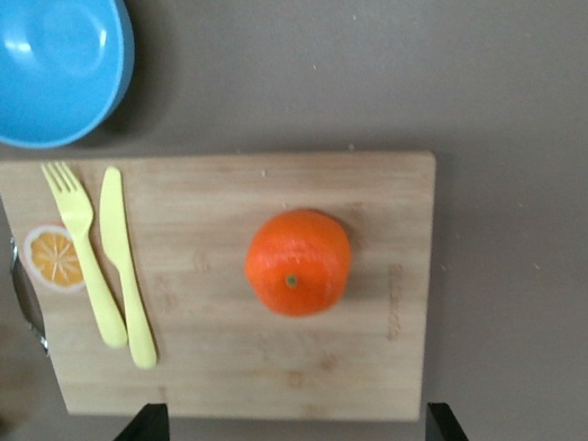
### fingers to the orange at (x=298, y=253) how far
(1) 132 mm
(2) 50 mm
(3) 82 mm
(1)

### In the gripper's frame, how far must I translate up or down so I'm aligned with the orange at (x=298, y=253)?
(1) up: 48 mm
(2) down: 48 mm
(1)

